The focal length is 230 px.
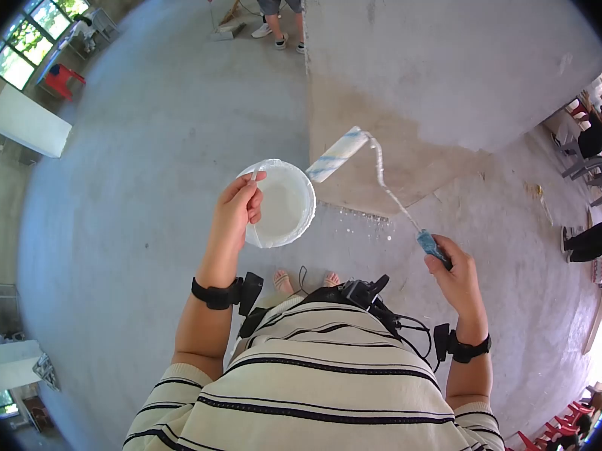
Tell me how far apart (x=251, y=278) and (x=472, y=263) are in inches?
13.44

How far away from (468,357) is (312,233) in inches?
46.59

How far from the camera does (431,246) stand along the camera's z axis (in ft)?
1.00

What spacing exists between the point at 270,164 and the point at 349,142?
8.30 inches

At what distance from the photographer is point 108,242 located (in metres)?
1.17

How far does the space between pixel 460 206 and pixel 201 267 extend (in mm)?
1698

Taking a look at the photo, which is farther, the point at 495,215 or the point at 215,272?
the point at 495,215

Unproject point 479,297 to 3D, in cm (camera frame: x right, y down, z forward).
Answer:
(26.7, 10.6, 25.7)

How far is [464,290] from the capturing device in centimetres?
26.1

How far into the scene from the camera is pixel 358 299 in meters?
0.42

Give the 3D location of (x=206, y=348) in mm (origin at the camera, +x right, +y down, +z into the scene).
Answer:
(-154, 200, 317)

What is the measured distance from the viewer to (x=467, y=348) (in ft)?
0.84

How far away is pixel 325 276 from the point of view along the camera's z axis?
1358mm

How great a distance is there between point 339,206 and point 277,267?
529 millimetres

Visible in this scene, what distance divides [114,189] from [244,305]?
1526mm

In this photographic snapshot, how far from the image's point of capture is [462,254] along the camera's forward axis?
0.27 m

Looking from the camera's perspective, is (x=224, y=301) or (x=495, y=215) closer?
(x=224, y=301)

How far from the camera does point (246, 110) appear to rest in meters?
1.72

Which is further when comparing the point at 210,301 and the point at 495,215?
the point at 495,215

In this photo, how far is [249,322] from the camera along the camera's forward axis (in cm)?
43.8

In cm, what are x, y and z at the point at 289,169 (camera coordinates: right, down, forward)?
(-2.4, -11.7, 47.4)
